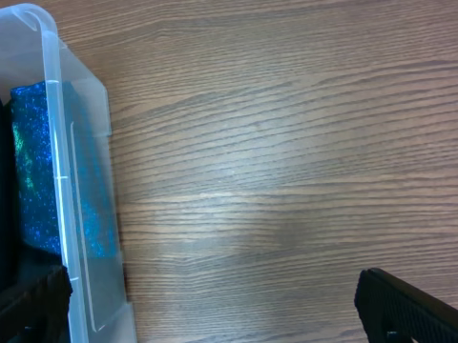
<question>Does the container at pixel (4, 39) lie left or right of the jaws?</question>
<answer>left</answer>
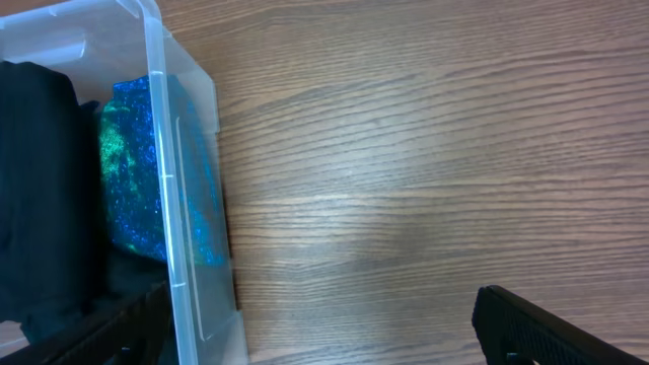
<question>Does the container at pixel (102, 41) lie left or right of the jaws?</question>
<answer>left</answer>
